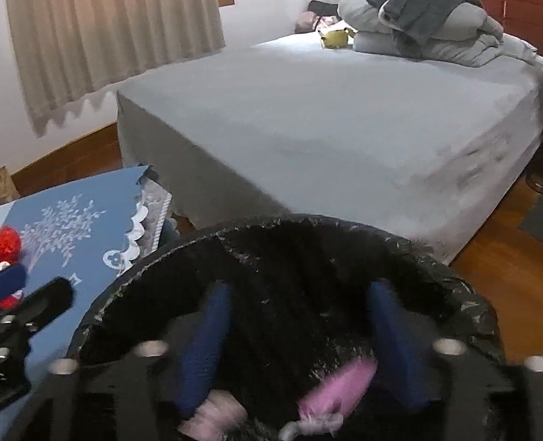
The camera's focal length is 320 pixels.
Query: So how far away from us is pixel x=490, y=330 in this picture? Report lengths in millimeters.
Result: roughly 173 millimetres
Query: Next, the distance between pixel x=307, y=46 and pixel x=121, y=125. Report lengths in millimeters.
Result: roughly 1179 millimetres
Query: Give me the depth of pixel x=143, y=68. Report lengths in millimeters.
Result: roughly 1972 millimetres
Query: Depth estimate for pixel x=351, y=109, please. Report lengths in millimeters.
Result: roughly 702 millimetres
Query: How far away from the viewer does pixel x=121, y=125 sit? Report lengths in millimeters.
Result: roughly 1688 millimetres
